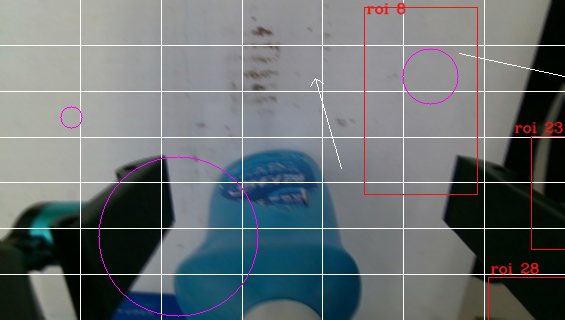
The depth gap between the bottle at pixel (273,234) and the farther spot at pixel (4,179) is 13.8 centimeters.
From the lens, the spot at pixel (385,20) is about 23.9 centimeters away.
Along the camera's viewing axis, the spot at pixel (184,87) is 24.9 centimeters out.
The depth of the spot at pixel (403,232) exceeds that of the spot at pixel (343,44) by 5.1 centimeters.
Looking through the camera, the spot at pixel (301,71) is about 24.8 centimeters away.
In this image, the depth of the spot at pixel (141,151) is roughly 26.3 centimeters.
